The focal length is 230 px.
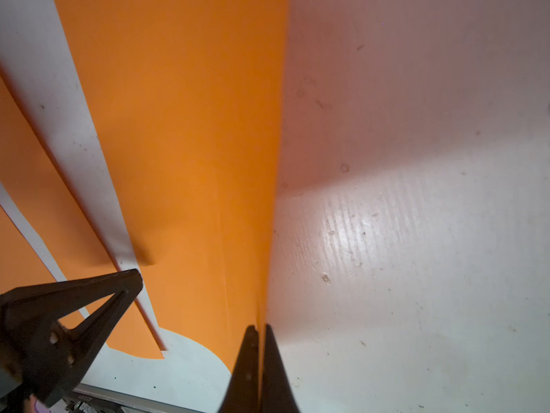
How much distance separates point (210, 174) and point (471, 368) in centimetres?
20.0

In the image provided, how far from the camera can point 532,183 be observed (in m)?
0.10

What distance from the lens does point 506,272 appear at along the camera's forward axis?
0.12 m

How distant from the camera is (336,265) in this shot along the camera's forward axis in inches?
5.93

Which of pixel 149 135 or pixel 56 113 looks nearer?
pixel 149 135

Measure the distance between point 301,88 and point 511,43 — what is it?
7.9cm

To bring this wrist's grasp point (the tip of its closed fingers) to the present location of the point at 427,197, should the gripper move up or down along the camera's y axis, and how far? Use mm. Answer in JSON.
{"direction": "up", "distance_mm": 55}

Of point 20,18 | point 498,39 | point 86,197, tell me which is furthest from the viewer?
point 86,197

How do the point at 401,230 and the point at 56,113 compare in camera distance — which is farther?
the point at 56,113

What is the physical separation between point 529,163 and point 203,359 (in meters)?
0.29

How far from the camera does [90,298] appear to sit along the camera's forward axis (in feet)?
0.56

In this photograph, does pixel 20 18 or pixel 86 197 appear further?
pixel 86 197

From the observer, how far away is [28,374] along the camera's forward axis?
0.464 feet

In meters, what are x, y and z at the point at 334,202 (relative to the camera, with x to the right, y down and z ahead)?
(0.033, -0.002, 0.134)

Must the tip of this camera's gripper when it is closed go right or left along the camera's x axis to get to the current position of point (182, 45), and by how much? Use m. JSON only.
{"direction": "left", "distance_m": 0.045}

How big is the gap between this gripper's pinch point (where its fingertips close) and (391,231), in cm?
8.5

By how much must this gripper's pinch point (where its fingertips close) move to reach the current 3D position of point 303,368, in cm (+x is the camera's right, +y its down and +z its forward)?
(2.8, 8.1, 10.7)

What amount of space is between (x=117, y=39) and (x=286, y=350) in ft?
0.79

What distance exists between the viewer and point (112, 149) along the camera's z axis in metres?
0.17

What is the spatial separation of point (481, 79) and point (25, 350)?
27.9 cm

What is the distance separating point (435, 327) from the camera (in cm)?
14.6

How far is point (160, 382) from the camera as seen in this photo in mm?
309

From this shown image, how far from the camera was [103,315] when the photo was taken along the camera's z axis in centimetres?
18.5

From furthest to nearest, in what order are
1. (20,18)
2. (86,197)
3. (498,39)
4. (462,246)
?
(86,197) → (20,18) → (462,246) → (498,39)

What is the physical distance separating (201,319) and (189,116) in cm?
17.6

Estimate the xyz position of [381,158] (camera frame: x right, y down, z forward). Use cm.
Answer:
(5.3, -2.2, 11.8)

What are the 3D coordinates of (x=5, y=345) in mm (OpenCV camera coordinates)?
(-158, 76, 127)
